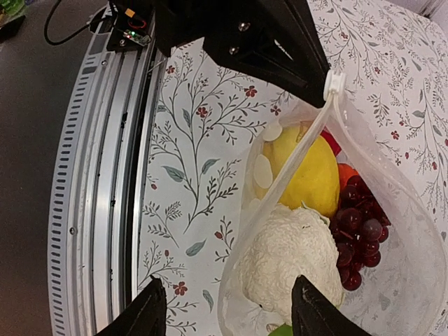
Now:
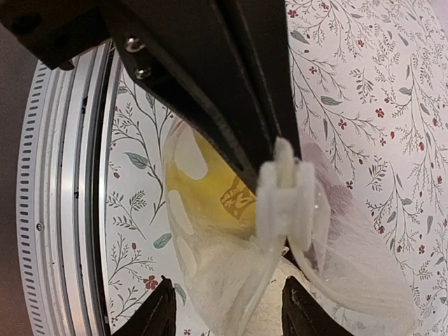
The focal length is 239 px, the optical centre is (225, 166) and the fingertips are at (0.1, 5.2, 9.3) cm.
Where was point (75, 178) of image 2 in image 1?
[112, 188]
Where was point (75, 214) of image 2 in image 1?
[110, 221]
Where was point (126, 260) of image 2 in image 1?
[158, 266]
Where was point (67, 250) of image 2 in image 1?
[99, 254]
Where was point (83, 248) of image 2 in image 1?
[115, 254]
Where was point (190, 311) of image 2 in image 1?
[215, 318]
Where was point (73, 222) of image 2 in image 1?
[108, 228]
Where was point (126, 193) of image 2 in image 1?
[162, 203]
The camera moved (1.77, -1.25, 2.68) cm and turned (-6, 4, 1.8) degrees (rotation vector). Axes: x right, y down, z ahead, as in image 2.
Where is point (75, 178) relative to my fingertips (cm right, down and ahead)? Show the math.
Same point in image 1: (112, 188)
Lens distortion: too large to triangulate
Depth by eye ≈ 26.5 cm
Right of the camera ≈ -19.3 cm
Down from the camera ≈ 1.6 cm
Offset = (right, down, depth) − fingertips = (-19.3, 1.6, 26.5) − (0.1, 5.2, 9.3) = (-19.4, -3.6, 17.2) cm
Would the fingertips close on that exact spot? no
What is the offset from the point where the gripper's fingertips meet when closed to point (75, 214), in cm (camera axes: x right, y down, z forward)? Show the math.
Same point in image 1: (110, 221)
Lens distortion: too large to triangulate
Depth by eye ≈ 25.9 cm
Right of the camera ≈ -19.0 cm
Down from the camera ≈ 6.1 cm
Offset = (right, down, depth) − fingertips = (-19.0, 6.1, 25.9) − (0.1, 5.2, 9.3) = (-19.1, 0.9, 16.6) cm
Would the fingertips close on that exact spot? no
